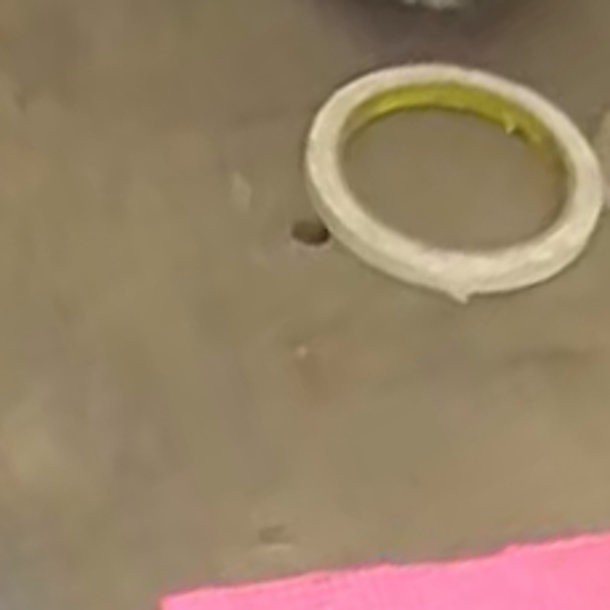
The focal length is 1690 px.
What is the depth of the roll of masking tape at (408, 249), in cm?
57.0
